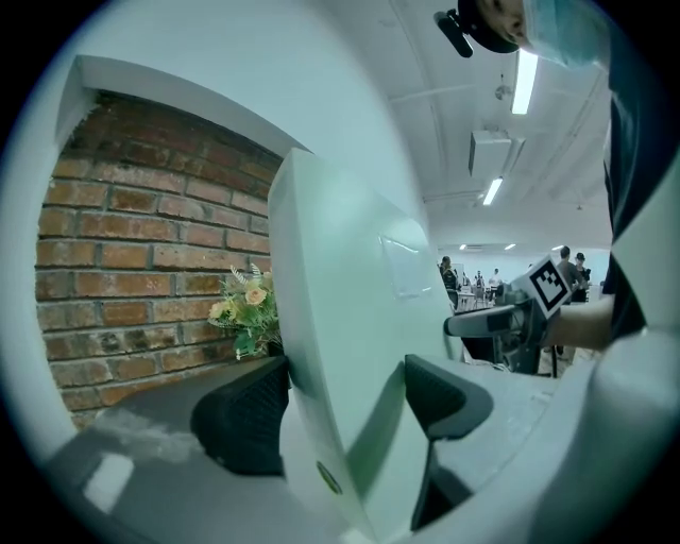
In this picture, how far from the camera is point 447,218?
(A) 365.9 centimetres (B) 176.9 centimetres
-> (A) 365.9 centimetres
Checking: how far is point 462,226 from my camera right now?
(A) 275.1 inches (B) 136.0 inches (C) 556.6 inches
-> (B) 136.0 inches
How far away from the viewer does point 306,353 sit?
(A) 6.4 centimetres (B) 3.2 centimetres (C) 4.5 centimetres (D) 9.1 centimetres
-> (A) 6.4 centimetres
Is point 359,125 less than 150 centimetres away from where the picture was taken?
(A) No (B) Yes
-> (B) Yes
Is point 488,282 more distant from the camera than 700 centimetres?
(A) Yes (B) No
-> (B) No
